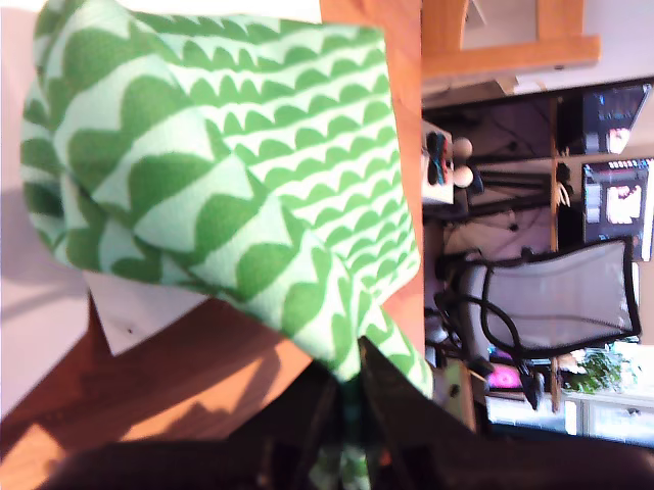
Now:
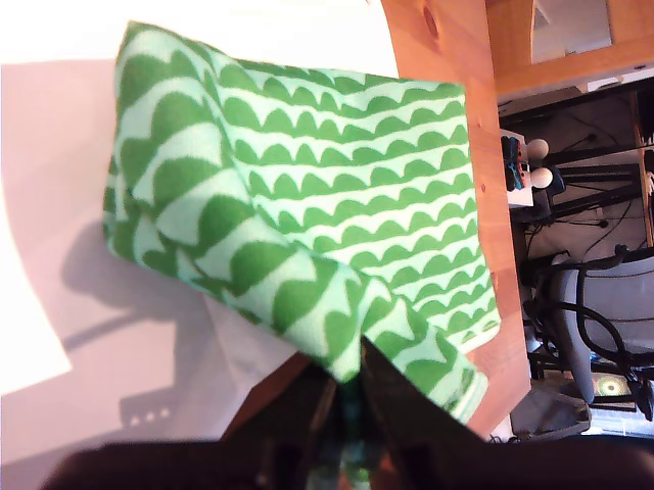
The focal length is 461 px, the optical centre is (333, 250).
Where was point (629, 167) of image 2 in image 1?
[542, 177]
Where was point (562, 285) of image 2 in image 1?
[471, 280]
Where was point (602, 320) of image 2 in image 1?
[503, 315]
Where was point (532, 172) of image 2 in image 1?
[455, 170]
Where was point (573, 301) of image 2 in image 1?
[479, 296]
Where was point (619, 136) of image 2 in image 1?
[537, 146]
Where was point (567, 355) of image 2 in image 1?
[468, 346]
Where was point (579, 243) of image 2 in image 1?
[491, 244]
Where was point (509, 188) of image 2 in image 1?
[431, 181]
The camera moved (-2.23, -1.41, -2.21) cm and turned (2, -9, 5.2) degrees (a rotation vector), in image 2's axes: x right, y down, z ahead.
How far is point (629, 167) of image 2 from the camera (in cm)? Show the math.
In image 1: (542, 177)
Lens distortion: small
With the camera's turn undone = (542, 177) rotated by (-2, 9, -5.2) degrees = (627, 164)
Shift in y = 164 - 167 = -3 px, too small to triangulate
Depth by eye ≈ 282.0 cm
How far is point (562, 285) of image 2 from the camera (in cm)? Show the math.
In image 1: (471, 280)
Lens distortion: small
With the camera's turn undone = (471, 280) rotated by (-2, 9, -5.2) degrees = (558, 282)
Shift in x = 558 - 562 = -4 px, too small to triangulate
Depth by eye ≈ 201.0 cm
